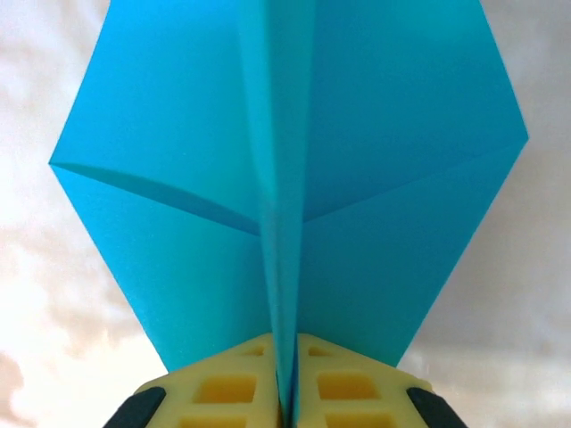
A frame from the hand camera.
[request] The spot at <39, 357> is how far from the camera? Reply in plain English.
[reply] Somewhere near 10.9cm.
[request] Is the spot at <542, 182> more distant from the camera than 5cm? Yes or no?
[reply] Yes
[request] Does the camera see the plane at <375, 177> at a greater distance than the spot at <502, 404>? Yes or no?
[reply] No
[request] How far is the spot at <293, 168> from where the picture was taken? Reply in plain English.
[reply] Approximately 7.6cm.
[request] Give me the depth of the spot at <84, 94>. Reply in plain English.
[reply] Depth: 7.8cm.
